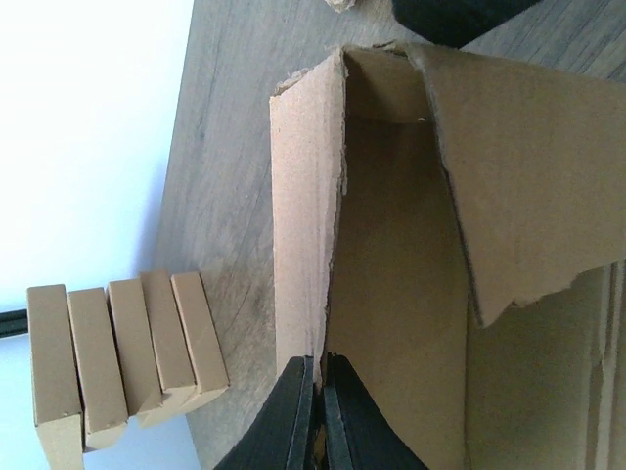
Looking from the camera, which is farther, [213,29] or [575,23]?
[213,29]

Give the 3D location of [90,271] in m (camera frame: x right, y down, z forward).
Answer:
(-0.379, 0.056, 0.635)

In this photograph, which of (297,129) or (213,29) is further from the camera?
(213,29)

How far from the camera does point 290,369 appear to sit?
0.267 ft

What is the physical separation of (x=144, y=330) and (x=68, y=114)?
0.271 metres

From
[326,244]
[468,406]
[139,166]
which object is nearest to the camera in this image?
[326,244]

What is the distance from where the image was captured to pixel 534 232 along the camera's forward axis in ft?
0.284

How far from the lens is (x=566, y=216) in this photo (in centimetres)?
9.2

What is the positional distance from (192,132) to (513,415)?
400 millimetres

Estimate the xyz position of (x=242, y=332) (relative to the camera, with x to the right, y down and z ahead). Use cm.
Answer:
(-7.1, 8.9, 36.5)

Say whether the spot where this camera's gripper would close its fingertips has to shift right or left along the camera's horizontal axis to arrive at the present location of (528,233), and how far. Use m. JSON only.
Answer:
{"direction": "right", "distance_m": 0.047}

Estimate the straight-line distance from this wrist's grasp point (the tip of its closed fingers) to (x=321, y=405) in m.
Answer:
0.021

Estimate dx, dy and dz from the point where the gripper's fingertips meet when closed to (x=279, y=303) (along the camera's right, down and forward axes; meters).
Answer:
(-0.012, -0.015, 0.020)

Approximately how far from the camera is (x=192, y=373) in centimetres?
38.8

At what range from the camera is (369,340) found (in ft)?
0.453

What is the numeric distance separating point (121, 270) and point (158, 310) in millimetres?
318

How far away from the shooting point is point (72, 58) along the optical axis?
405 millimetres

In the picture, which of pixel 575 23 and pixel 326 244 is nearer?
pixel 326 244

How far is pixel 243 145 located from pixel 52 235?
0.398 metres

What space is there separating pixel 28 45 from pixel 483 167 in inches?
18.79

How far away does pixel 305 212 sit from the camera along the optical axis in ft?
0.288

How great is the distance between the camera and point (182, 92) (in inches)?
17.55

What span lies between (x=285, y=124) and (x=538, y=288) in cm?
7.4

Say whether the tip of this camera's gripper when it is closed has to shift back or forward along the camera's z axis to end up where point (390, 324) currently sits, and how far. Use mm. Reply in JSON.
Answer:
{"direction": "forward", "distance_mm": 48}

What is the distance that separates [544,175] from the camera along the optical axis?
3.39 inches

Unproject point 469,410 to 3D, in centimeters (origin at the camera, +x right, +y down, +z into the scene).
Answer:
(6.9, 7.7, 17.1)

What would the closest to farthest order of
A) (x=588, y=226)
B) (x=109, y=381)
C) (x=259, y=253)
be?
1. (x=588, y=226)
2. (x=259, y=253)
3. (x=109, y=381)
